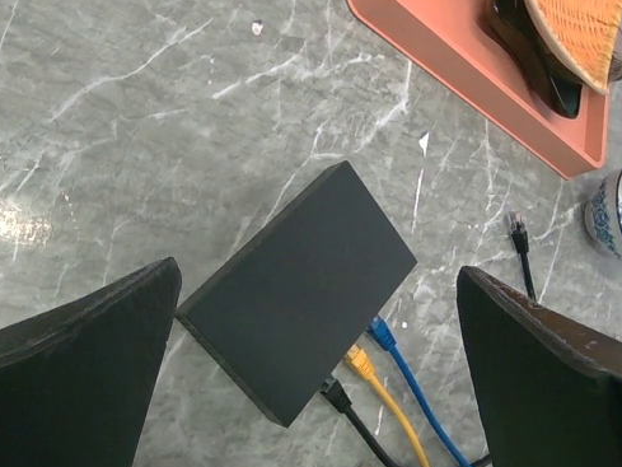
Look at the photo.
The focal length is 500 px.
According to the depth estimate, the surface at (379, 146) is forty-one centimetres from the camera.
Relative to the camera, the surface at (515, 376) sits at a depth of ten centimetres.
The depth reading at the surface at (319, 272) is thirty-four centimetres.
